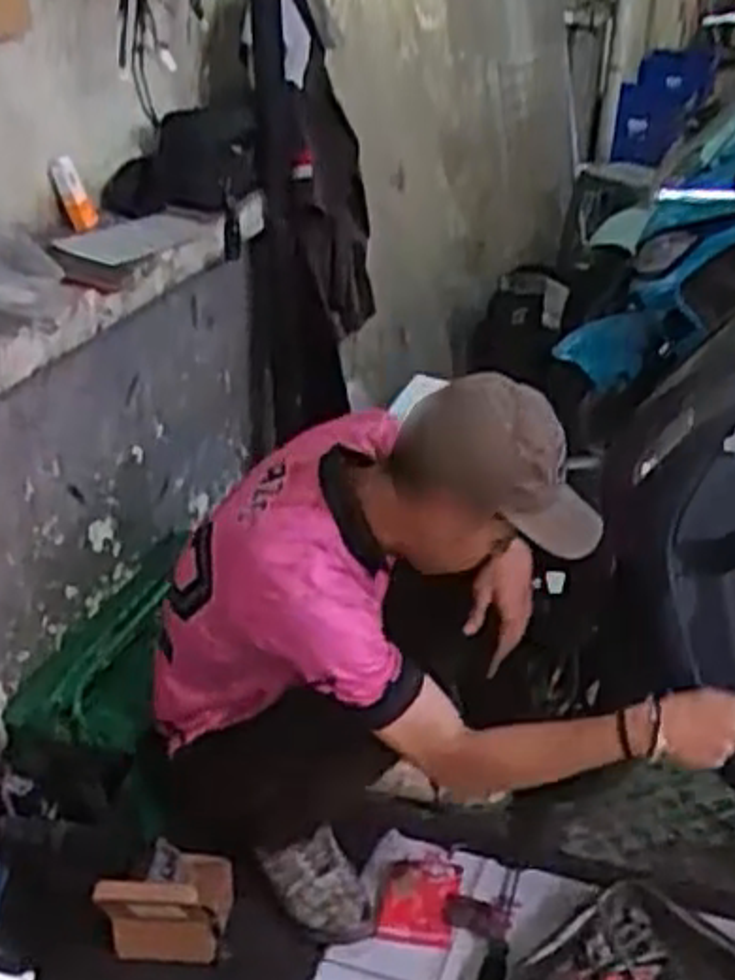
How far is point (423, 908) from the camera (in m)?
1.772
